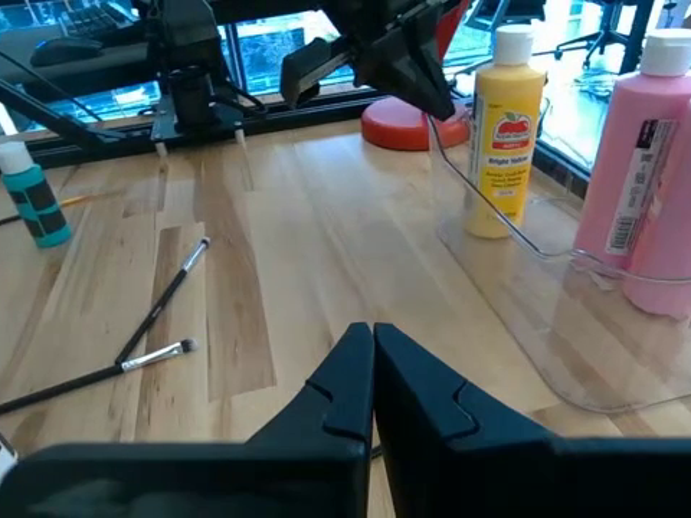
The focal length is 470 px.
Input: the depth at the point at (x=313, y=256)? [centimetres]
Output: 40.7 cm
Input: How do the point at (x=123, y=330) and the point at (x=467, y=396) compare, which is closer to the camera?
Output: the point at (x=467, y=396)
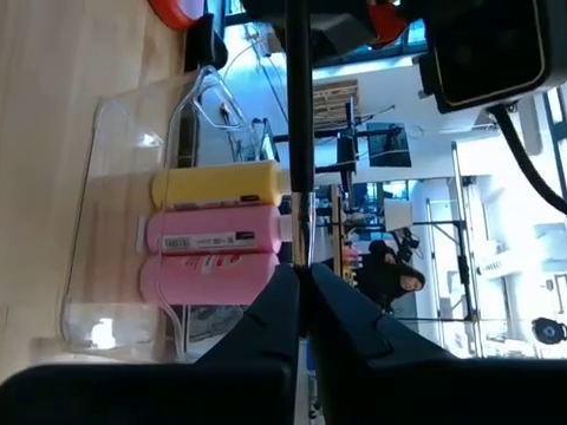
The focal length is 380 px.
Input: the depth at the point at (x=430, y=145)? [centimetres]
Output: 477.4 cm
Input: How do the point at (x=366, y=247) and the point at (x=496, y=291) compare, which is closer to the camera?
Output: the point at (x=366, y=247)
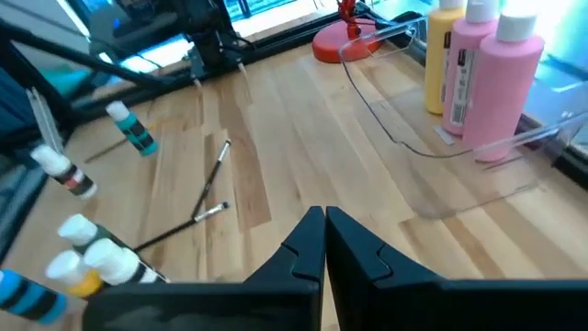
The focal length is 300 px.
Input: the depth at the point at (x=447, y=50)? [centimetres]
Output: 34.9 cm
Input: How do the point at (x=229, y=175) and the point at (x=276, y=53) compare, which is closer to the camera?
Output: the point at (x=229, y=175)
